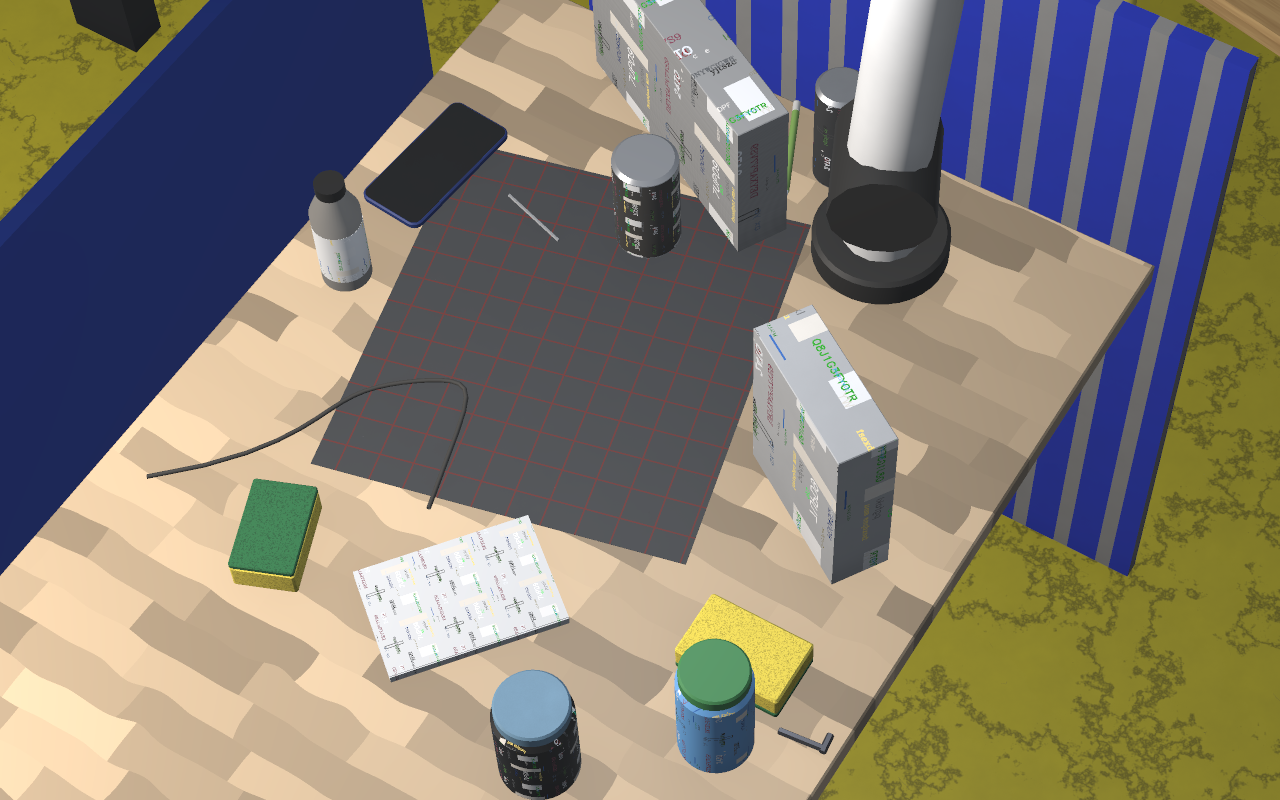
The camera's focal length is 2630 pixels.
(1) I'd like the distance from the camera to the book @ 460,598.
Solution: Looks like 2.40 m.
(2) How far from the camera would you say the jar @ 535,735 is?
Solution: The camera is 2.21 m from the jar @ 535,735.
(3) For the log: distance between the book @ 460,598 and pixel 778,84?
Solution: The distance is about 0.84 m.
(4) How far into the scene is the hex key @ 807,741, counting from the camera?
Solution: The camera is 2.32 m from the hex key @ 807,741.
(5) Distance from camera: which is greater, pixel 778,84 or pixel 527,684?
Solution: Pixel 778,84, I'd say.
